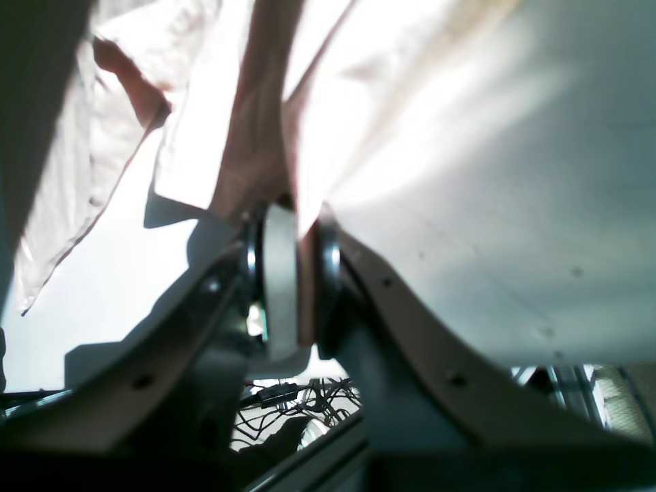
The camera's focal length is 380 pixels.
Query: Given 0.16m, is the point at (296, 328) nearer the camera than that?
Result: yep
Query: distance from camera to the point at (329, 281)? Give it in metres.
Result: approximately 0.094m
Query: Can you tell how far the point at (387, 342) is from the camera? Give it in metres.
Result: approximately 0.070m
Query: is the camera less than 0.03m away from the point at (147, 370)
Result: nope
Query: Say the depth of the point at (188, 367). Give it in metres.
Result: approximately 0.060m
